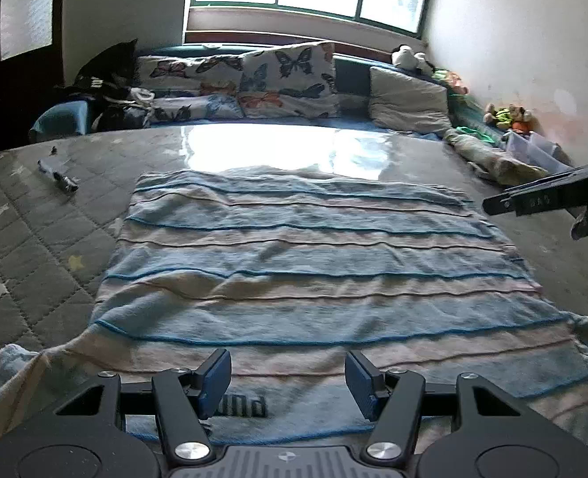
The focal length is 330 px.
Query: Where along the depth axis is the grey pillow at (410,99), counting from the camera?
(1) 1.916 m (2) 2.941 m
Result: (1) 1.916 m
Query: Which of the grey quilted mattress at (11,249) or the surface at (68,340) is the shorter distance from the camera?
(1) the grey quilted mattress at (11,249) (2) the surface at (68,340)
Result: (2) the surface at (68,340)
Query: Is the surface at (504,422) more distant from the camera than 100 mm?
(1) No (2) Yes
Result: (1) No
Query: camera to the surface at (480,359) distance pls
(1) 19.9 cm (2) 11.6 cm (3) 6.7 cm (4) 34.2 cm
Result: (1) 19.9 cm
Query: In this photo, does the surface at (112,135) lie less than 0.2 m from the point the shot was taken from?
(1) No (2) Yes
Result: (1) No
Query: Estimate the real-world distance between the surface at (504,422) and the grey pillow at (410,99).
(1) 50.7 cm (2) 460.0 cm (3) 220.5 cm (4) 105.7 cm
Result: (3) 220.5 cm
